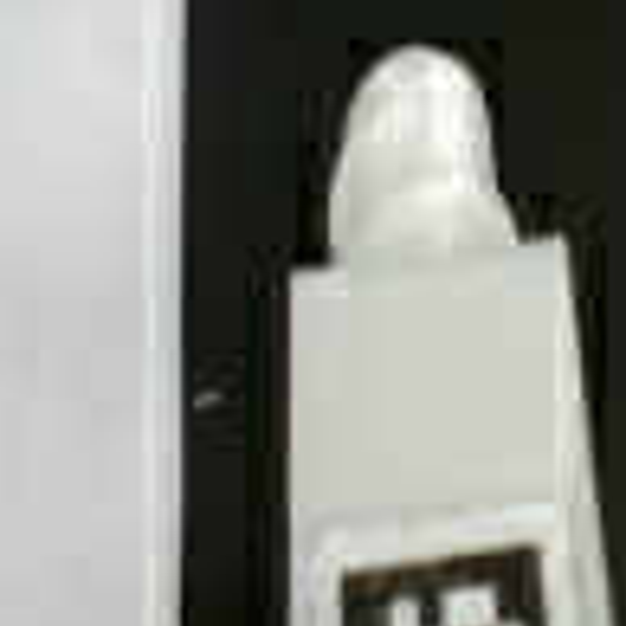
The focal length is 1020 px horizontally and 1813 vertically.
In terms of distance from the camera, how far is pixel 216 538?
13.6 centimetres

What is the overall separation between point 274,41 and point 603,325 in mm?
62

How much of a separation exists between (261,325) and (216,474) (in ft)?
0.05

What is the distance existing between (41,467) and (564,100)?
0.09m

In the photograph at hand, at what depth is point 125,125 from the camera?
168mm

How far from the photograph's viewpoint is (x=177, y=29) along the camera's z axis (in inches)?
6.93

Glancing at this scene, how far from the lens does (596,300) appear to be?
145 mm

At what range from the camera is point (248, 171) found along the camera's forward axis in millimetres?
162

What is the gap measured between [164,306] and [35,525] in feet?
0.09

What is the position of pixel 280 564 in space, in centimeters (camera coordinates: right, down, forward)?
(-0.4, 1.9, 13.3)

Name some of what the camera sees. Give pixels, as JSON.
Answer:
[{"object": "tagged leg", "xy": [454, 584]}]

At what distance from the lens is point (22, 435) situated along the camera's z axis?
146 mm

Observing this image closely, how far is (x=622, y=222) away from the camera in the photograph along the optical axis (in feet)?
0.49

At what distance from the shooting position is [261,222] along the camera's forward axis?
157 millimetres

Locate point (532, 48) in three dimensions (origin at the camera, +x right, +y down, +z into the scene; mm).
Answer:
(36, -25, 167)
